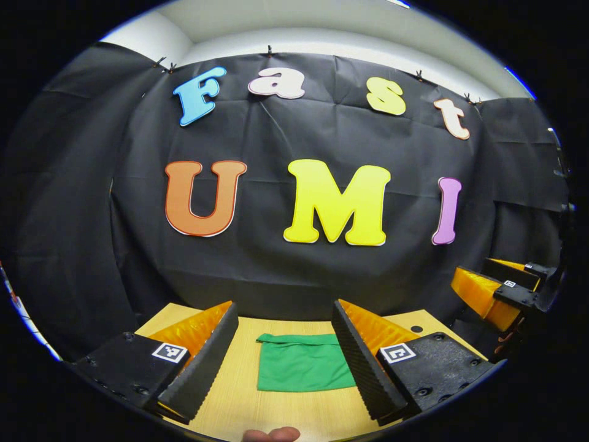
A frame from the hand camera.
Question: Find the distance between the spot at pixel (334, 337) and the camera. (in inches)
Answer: Approx. 20.6 inches

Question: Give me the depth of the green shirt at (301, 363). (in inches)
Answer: Approx. 15.8 inches

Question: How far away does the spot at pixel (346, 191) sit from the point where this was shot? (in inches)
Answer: Approx. 24.6 inches

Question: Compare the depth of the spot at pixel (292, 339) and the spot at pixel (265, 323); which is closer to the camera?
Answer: The spot at pixel (292, 339)

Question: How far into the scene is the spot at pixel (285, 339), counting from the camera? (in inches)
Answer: Approx. 20.0 inches

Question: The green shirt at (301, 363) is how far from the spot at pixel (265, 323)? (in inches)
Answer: Approx. 9.5 inches

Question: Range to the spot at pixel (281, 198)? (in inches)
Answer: Approx. 24.9 inches

